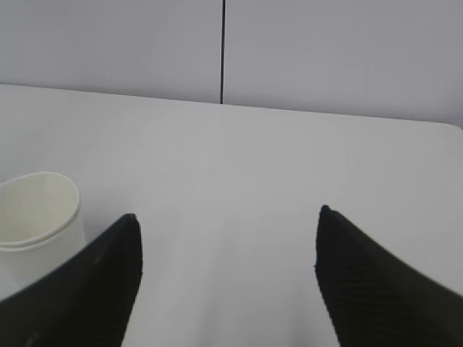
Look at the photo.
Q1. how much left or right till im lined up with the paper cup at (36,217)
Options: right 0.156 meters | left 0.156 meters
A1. left 0.156 meters

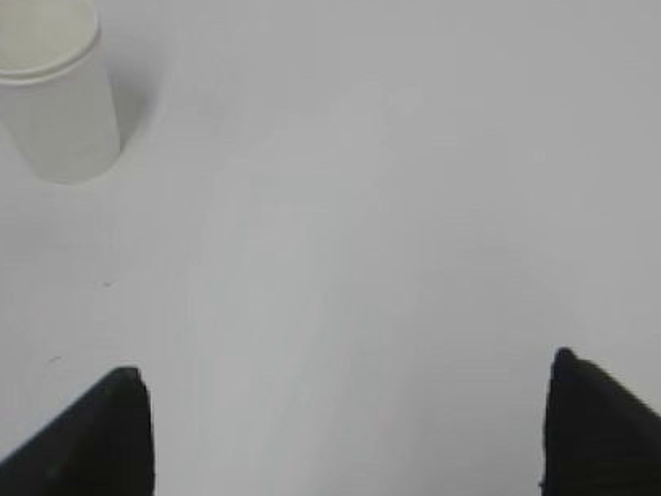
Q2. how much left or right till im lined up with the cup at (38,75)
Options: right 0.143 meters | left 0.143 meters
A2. left 0.143 meters

